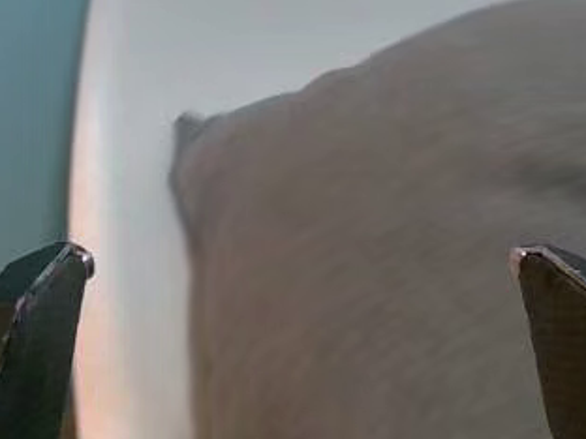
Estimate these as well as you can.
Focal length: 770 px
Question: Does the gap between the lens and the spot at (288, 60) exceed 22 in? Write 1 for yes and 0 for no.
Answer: 0

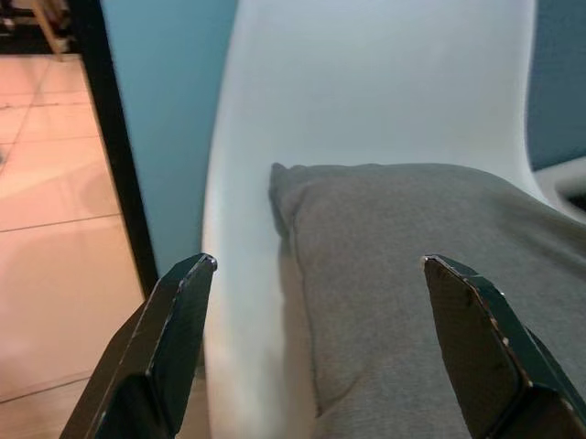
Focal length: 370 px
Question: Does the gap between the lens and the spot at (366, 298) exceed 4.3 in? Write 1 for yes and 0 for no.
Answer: 1

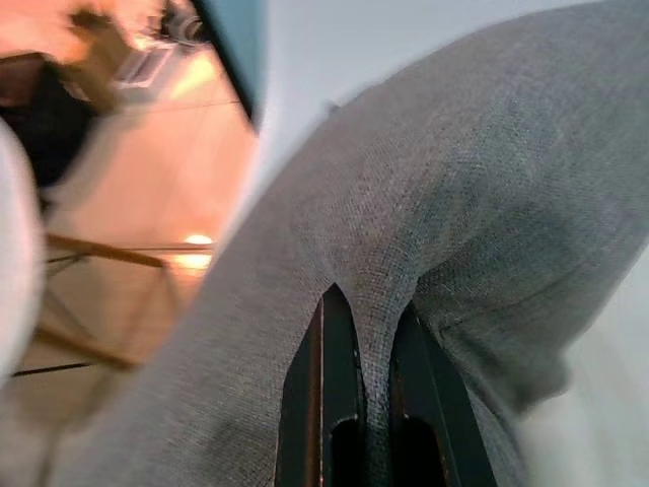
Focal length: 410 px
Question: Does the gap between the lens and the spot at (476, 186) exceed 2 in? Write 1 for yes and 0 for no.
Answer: 1

